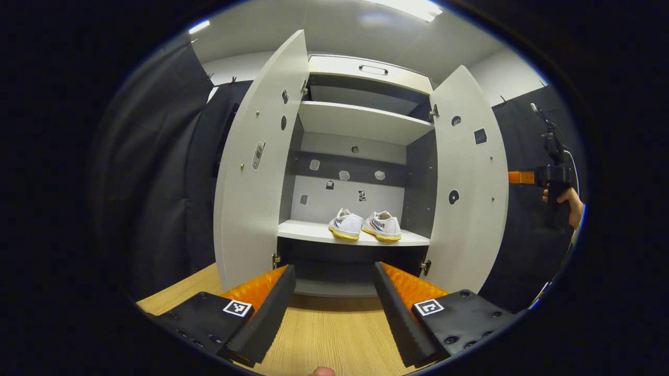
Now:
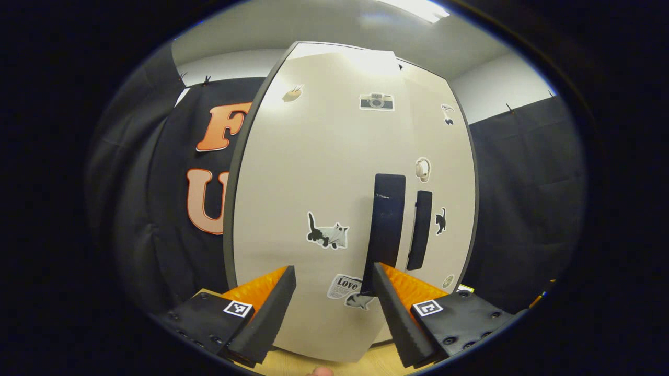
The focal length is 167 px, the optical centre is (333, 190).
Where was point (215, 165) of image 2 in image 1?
hidden
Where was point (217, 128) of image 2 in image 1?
hidden
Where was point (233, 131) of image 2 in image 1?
hidden
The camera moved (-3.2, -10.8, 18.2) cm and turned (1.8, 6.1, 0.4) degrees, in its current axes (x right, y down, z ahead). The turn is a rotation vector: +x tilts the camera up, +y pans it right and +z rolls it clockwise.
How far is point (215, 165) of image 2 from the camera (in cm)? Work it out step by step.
In image 1: hidden, so can't triangulate
Estimated depth ≈ 60.5 cm
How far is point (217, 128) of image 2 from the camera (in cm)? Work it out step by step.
In image 1: hidden, so can't triangulate
Estimated depth ≈ 62.0 cm
